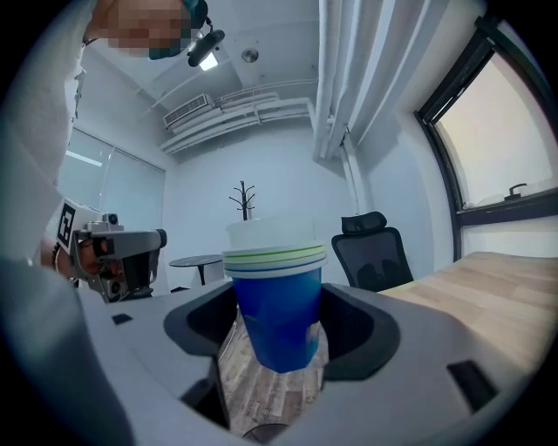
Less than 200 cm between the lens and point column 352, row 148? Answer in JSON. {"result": true}
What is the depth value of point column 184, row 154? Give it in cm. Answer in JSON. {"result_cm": 228.1}
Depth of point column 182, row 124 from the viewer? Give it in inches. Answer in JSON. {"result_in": 64.3}
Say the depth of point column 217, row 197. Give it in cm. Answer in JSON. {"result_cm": 199.5}
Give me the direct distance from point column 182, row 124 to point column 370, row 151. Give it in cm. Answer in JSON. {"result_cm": 279.6}
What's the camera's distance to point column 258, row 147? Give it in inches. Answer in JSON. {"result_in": 78.4}
